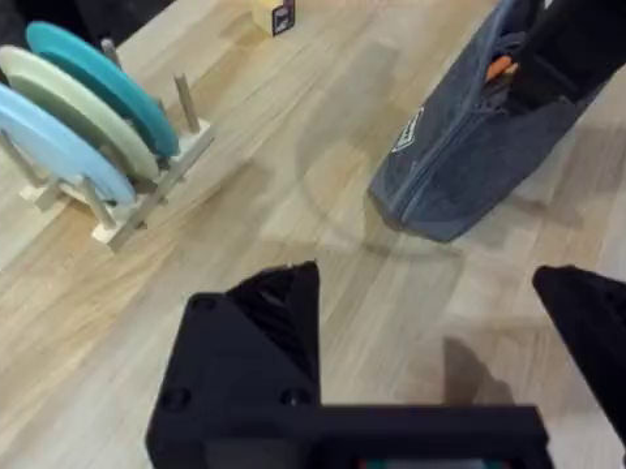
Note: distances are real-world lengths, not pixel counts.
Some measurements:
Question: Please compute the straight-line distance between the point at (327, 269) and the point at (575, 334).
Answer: My estimate is 8.1 in.

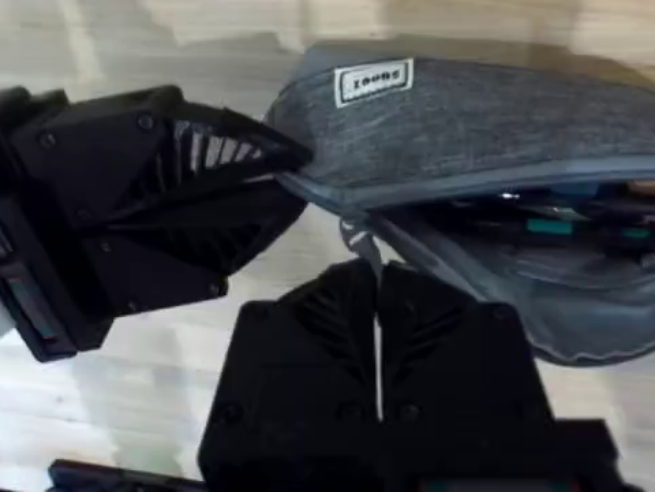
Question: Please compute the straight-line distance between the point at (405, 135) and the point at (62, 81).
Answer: My estimate is 8.6 in.

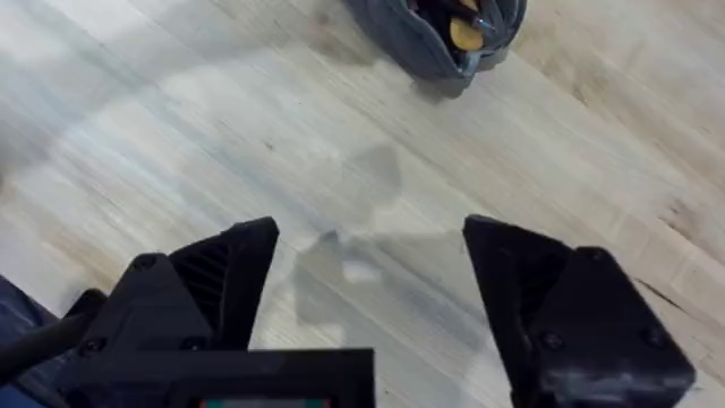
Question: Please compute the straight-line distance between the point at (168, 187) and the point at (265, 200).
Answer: My estimate is 3.6 in.

